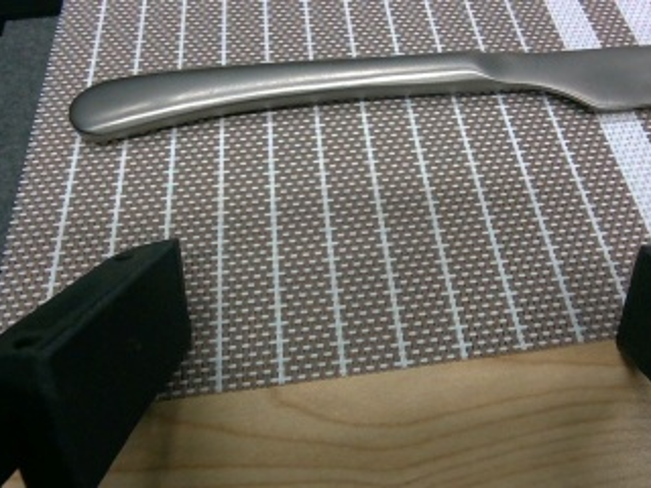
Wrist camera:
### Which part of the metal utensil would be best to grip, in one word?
Handle

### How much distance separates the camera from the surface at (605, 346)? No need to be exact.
90 millimeters

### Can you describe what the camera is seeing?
A metal table knife lies across a woven brown placemat with pale stripes. The placemat rests on a light wooden surface, and black gripper fingers show at the left and right edges.

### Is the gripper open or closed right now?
It is open.

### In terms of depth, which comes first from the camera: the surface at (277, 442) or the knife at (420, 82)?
the surface at (277, 442)

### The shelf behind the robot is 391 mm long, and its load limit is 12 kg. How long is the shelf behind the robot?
391 mm

